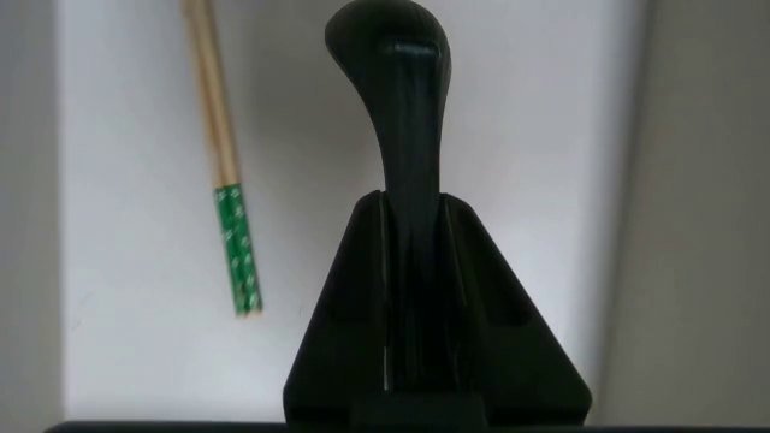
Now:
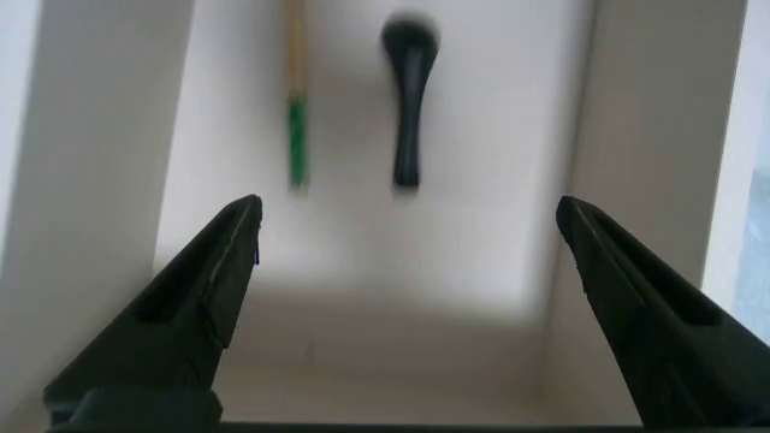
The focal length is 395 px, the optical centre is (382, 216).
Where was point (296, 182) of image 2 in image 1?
[243, 305]
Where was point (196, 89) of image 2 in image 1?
[80, 196]
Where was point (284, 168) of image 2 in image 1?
[223, 285]
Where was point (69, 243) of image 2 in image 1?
out of view
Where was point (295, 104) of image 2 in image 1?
[227, 195]
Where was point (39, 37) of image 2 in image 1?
out of view
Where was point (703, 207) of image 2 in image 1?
out of view
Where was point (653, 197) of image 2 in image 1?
out of view
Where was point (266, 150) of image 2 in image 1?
[195, 264]
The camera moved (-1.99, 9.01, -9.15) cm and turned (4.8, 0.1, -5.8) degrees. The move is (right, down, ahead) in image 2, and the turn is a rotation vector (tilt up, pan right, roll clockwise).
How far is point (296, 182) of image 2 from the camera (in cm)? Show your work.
In image 1: (243, 305)
Lens distortion: small
Corrected for the turn = (243, 305) rotated by (-4.8, -0.1, 5.8) degrees = (229, 326)
Parallax in y = 326 − 182 = 144 px
Pixels from centre = 326 − 216 = 110 px
Depth = (focal length × move down − pixels from centre × move ahead) ÷ parallax = (395 × 9.01 − 110 × (-9.15)) ÷ 144 = (3558.95 − (-1006.5)) ÷ 144 = 4565.45 ÷ 144 = 31.7 cm
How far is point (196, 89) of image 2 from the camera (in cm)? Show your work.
In image 1: (80, 196)
Lens distortion: small
Corrected for the turn = (80, 196) rotated by (-4.8, -0.1, 5.8) degrees = (82, 199)
Parallax in x = 82 − 196 = -114 px
Pixels from centre = 82 − 382 = -300 px
Depth = (focal length × move right − pixels from centre × move ahead) ÷ parallax = (395 × (-1.99) − (-300) × (-9.15)) ÷ (-114) = (-786.05 − 2745) ÷ (-114) = -3531.05 ÷ (-114) = 31.0 cm
